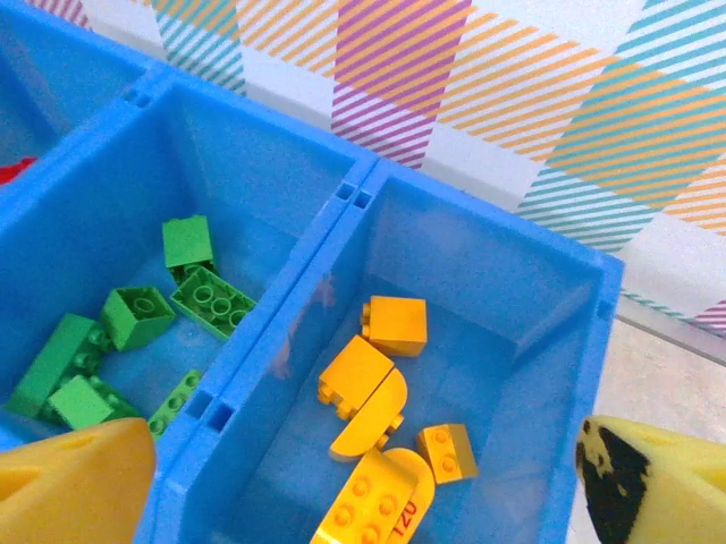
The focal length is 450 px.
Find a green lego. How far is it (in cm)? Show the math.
Position in the image: (136, 319)
Edges: (123, 288), (150, 342)
Size in pixels = sqrt((150 - 123)^2 + (342 - 288)^2) = 60 px
Real size: about 4.1 cm
Distance from the camera = focal length * real size / size in pixels = 450 * 4.1 / 60 = 30.7 cm
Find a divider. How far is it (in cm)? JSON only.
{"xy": [352, 195], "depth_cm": 25.2}
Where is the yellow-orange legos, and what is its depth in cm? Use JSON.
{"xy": [379, 385], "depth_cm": 28.5}
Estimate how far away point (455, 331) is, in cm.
33.5
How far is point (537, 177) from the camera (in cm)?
34.2
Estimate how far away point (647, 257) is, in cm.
35.4
